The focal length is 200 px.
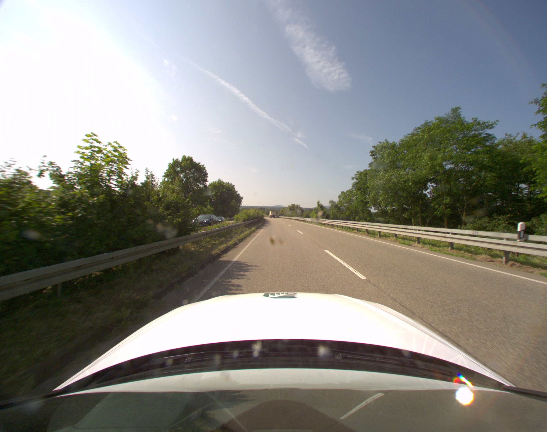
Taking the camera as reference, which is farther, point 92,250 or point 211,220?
point 211,220

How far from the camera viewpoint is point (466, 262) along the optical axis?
6.27 meters

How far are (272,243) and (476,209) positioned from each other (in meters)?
28.9

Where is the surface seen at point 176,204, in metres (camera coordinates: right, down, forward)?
(-3.54, -0.36, 7.21)

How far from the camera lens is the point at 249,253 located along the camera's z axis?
8.38 meters

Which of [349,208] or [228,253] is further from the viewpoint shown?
[349,208]

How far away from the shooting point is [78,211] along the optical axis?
3522 mm

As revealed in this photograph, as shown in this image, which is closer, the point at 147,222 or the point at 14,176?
the point at 14,176

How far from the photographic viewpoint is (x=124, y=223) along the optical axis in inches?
170

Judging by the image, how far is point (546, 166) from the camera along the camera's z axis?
13306mm

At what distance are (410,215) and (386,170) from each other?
735cm

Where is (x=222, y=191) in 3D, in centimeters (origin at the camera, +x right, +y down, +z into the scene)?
(-2068, -853, 7676)

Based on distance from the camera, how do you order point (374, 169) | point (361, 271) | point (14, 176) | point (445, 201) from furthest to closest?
point (374, 169)
point (445, 201)
point (361, 271)
point (14, 176)

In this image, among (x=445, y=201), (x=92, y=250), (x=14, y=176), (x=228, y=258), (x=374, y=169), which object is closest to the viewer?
(x=14, y=176)

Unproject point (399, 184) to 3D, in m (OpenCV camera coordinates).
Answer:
(14.28, -3.44, 23.86)

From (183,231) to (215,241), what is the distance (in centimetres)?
393

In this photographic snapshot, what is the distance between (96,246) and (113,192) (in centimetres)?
150

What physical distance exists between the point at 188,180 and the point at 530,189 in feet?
156

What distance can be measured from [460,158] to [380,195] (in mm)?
7985

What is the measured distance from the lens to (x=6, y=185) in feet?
8.20

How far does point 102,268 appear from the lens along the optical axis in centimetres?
372

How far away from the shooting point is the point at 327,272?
5471mm

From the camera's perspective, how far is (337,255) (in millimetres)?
7685
